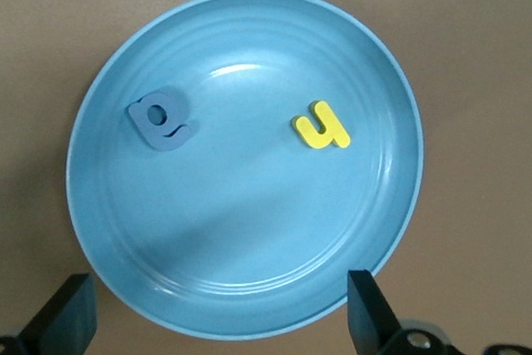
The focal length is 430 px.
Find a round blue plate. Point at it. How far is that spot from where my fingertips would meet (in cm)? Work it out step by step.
Where the fingertips would meet: pixel (222, 277), depth ≈ 16.4 cm
Round blue plate: pixel (227, 298), depth ≈ 25.4 cm
Forward = object depth − fingertip depth = 25.4 − 16.4 = 9.0 cm
Right of the fingertips ≈ -0.3 cm
Down from the fingertips ≈ 4.6 cm
Straight-line distance = √(forward² + right² + down²) = √(9.0² + (-0.3)² + 4.6²) = 10.1 cm
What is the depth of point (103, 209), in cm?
22.7
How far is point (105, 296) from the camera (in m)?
0.251
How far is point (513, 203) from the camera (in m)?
0.303
